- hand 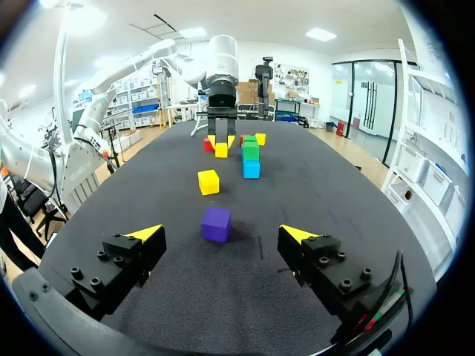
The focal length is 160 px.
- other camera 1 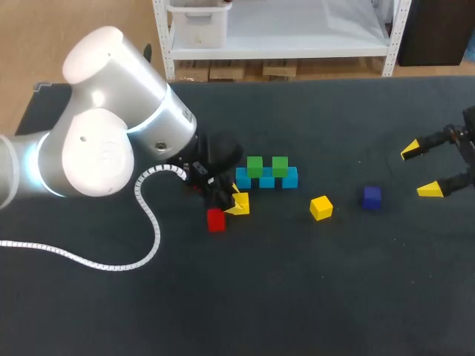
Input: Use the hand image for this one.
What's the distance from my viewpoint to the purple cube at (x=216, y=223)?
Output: approximately 169 millimetres
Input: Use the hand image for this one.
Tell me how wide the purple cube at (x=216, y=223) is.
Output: approximately 33 millimetres
